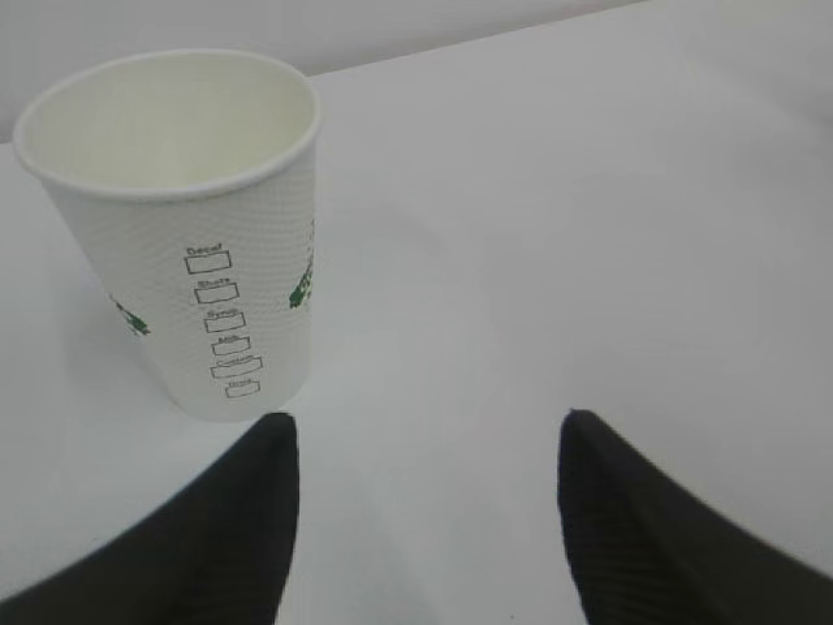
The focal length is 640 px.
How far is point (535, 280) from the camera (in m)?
0.316
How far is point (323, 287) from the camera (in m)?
0.311
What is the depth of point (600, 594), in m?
0.095
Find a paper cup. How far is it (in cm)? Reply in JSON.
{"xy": [197, 235], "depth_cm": 17.6}
